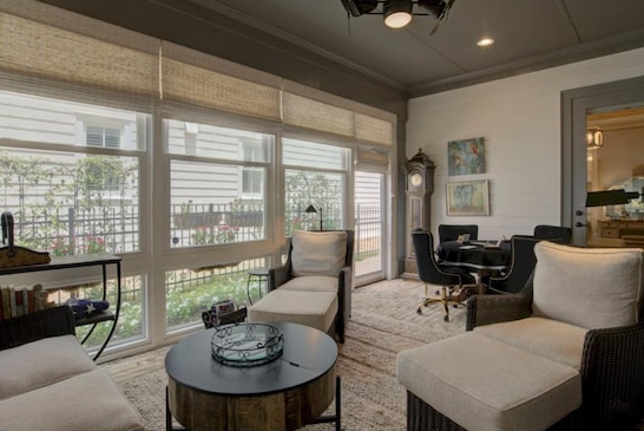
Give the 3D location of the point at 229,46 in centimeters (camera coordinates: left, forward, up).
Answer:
(93, 348, 169)

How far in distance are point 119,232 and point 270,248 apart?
5.16 ft

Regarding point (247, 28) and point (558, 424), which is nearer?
point (558, 424)

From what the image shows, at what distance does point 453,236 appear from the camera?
196 inches

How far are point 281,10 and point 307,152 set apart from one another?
5.31ft

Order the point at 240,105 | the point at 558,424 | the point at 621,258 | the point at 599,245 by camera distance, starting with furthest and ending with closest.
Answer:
the point at 599,245
the point at 240,105
the point at 621,258
the point at 558,424

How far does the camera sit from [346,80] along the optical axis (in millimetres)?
4822

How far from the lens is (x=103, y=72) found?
8.64 feet

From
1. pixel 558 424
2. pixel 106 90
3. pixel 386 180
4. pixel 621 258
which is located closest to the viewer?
pixel 558 424

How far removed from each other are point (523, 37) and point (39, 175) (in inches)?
195

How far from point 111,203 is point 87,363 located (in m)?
1.45

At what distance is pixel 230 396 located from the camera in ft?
4.77

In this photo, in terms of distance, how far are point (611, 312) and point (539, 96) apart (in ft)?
12.2

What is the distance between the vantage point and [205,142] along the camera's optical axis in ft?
11.2

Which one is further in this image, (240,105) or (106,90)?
(240,105)

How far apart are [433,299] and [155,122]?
3448 millimetres

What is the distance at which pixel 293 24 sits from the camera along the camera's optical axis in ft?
12.1

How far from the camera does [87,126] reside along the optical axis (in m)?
2.67

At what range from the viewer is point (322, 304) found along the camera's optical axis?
281cm

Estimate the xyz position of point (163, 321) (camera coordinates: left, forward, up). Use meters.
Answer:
(1.39, 3.10, -0.92)

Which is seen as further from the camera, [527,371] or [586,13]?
[586,13]

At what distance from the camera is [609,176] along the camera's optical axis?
193 inches

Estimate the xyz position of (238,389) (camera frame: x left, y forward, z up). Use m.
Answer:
(0.35, 1.50, -0.72)
